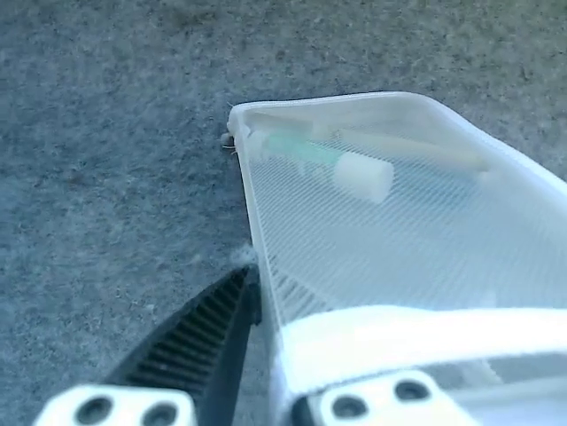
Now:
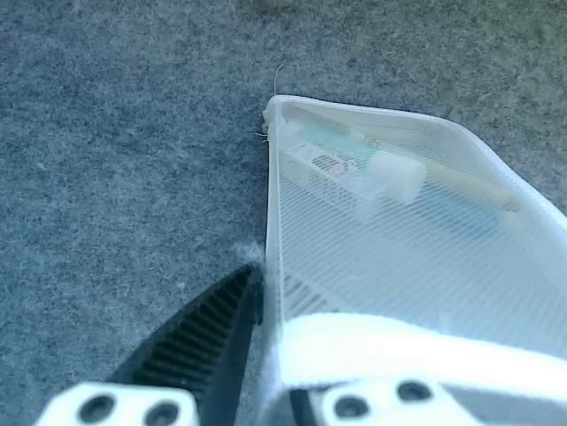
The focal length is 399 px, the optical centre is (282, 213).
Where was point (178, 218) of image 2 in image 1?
[136, 242]
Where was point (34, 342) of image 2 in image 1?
[18, 391]
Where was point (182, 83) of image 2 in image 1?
[118, 110]
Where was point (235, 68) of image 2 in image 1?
[165, 85]
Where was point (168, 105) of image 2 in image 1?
[107, 133]
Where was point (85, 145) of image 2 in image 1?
[33, 188]
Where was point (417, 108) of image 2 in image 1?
[353, 88]
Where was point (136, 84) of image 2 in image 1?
[73, 120]
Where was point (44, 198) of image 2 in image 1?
[3, 248]
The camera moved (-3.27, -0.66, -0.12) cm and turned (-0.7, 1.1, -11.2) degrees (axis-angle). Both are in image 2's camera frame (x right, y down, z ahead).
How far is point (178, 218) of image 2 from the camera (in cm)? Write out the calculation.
Match in image 1: (136, 242)
Lens distortion: small
Corrected for the turn = (136, 242) rotated by (0.7, -1.1, 11.2) degrees = (125, 207)
Shift in x = 125 - 178 = -53 px
Pixels from centre = 125 - 282 = -157 px
Depth = (focal length * move right - pixels from centre * move ahead) / shift = (399 * (-3.27) - (-157) * (-0.12)) / (-53) = (-1304.73 - 18.84) / (-53) = -1323.57 / (-53) = 25.0 cm
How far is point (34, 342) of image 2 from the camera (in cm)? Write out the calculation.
Match in image 1: (18, 391)
Lens distortion: small
Corrected for the turn = (18, 391) rotated by (0.7, -1.1, 11.2) degrees = (-21, 332)
Shift in x = -21 - 34 = -55 px
Pixels from centre = -21 - 282 = -303 px
Depth = (focal length * move right - pixels from centre * move ahead) / shift = (399 * (-3.27) - (-303) * (-0.12)) / (-55) = (-1304.73 - 36.36) / (-55) = -1341.09 / (-55) = 24.4 cm
